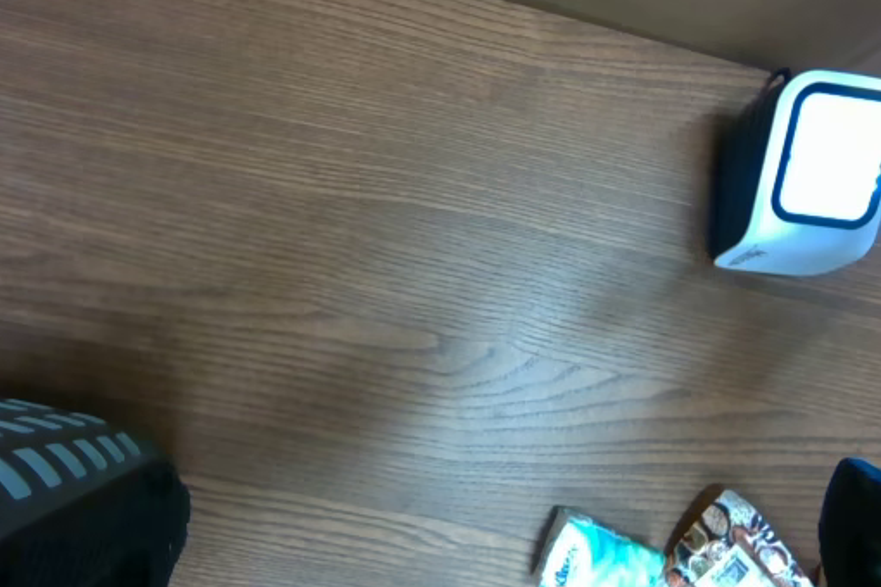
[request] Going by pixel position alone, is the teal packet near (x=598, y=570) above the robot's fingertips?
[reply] no
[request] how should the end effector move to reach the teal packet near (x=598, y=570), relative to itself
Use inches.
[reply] right by 3.2 inches; down by 9.7 inches; forward by 6.9 inches
